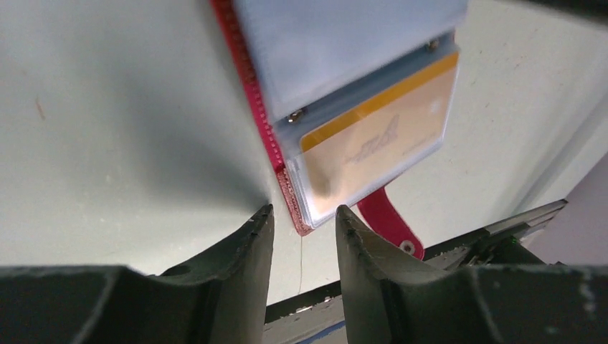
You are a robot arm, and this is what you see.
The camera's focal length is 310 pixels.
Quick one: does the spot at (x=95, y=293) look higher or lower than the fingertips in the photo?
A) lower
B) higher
A
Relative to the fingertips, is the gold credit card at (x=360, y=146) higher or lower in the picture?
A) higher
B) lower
A
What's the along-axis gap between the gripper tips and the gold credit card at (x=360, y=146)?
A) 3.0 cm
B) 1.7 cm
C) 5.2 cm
B
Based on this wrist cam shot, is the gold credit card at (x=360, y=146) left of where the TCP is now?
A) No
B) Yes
A
